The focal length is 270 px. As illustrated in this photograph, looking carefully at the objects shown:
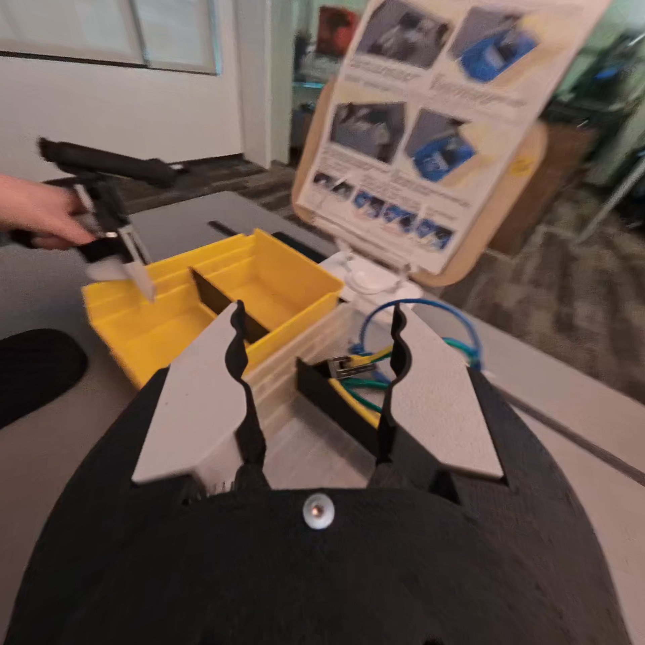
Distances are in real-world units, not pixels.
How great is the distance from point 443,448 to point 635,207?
566.0 cm

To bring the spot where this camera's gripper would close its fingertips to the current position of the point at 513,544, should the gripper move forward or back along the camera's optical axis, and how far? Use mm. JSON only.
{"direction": "back", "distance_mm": 105}

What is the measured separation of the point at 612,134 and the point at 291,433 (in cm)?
694.9

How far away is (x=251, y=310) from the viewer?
49.6 centimetres

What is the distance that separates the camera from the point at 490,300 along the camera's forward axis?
1.933 meters

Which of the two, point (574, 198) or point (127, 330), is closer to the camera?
point (127, 330)

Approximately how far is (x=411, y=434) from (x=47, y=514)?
38.7cm

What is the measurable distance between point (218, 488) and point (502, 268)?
109.91 inches

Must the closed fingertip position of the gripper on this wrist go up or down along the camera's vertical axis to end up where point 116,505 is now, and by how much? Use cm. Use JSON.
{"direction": "down", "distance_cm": 4.9}

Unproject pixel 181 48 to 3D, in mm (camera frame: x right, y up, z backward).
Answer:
(-1254, 2440, -2407)

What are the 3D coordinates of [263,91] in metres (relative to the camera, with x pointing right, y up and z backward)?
(-0.602, 2.355, -2.764)

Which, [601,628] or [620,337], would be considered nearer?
[601,628]

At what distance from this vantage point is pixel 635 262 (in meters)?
2.871

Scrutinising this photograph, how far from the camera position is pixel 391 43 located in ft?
1.246

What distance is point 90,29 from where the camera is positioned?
1.940 m

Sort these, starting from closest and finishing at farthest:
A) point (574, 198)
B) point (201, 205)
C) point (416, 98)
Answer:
point (416, 98), point (201, 205), point (574, 198)

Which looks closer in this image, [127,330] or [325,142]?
[127,330]

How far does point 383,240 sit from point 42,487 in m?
0.515

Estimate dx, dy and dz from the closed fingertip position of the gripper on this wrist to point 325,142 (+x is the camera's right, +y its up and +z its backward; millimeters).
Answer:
(7, 291, -301)

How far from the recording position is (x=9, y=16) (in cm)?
166.1

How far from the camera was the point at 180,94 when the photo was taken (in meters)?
2.522

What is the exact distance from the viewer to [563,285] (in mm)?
2262

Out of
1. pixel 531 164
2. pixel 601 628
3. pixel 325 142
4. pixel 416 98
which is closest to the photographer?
pixel 601 628

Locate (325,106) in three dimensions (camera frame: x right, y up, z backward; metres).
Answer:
(0.004, 0.352, -0.442)

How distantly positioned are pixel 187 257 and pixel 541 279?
277.8 cm

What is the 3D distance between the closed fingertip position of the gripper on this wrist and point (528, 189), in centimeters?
273.8

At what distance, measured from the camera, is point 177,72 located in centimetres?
242.9
